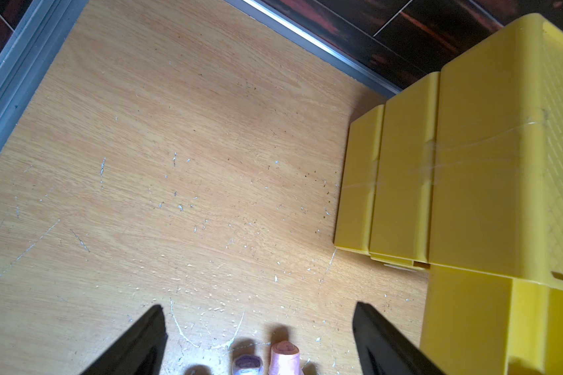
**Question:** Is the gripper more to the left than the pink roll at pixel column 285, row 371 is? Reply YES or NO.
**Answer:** YES.

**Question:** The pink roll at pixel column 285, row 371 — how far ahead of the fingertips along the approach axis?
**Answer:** 3.6 in.

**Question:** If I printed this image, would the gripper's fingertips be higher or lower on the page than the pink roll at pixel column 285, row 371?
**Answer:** Higher.

